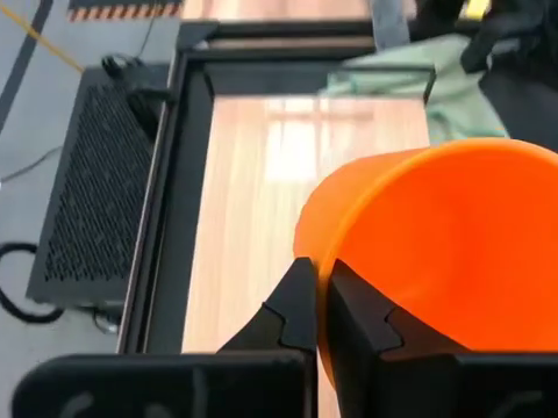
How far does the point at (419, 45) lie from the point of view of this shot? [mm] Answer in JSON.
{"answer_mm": 511}
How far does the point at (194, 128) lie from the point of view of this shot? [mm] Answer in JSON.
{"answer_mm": 523}
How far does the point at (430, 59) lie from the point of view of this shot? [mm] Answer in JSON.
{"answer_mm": 505}
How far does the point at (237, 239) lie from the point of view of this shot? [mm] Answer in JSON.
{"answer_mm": 304}
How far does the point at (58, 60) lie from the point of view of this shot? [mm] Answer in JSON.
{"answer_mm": 1827}
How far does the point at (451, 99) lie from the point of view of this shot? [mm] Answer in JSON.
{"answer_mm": 512}
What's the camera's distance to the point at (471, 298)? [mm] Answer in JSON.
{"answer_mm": 150}
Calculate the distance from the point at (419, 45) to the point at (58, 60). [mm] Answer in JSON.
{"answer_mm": 1886}
